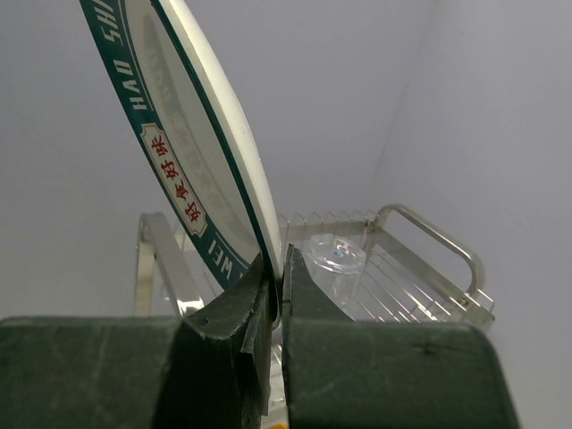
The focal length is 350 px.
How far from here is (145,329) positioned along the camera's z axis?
3.4cm

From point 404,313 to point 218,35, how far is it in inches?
21.58

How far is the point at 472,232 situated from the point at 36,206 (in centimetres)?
61.0

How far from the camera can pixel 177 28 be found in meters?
0.085

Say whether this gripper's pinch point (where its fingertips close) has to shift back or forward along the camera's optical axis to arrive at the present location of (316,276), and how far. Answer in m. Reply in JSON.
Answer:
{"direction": "forward", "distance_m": 0.212}

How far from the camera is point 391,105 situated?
0.641 m

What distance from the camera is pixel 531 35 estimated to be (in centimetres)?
46.2

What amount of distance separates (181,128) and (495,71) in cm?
50.7

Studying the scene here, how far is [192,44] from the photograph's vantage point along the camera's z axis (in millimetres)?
86

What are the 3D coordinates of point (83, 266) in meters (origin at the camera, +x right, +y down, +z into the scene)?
(-0.296, 0.076, 0.490)

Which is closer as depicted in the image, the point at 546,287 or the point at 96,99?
the point at 96,99

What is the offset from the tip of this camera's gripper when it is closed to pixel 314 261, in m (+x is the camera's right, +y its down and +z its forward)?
(0.027, 0.031, 0.210)

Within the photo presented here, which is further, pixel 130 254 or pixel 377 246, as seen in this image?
pixel 377 246

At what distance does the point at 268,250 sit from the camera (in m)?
0.106

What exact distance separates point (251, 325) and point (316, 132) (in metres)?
0.544

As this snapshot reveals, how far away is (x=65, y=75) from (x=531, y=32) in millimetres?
582

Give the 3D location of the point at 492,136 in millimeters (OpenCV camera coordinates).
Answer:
(293, -114, 513)

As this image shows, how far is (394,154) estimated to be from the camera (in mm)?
664

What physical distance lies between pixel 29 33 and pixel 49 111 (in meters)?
0.078

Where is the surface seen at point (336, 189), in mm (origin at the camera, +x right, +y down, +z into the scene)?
(83, -45, 675)

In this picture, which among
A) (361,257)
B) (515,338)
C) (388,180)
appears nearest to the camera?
(361,257)

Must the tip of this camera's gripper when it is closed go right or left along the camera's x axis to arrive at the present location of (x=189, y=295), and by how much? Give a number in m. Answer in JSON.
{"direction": "left", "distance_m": 0.077}

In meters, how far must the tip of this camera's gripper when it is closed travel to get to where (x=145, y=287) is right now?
0.345

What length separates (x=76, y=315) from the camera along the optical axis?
0.517m

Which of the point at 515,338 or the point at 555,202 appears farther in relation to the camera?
the point at 515,338

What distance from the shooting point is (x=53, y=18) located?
1.183 feet

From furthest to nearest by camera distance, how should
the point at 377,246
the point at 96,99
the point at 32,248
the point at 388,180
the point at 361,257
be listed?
the point at 388,180 → the point at 377,246 → the point at 32,248 → the point at 96,99 → the point at 361,257
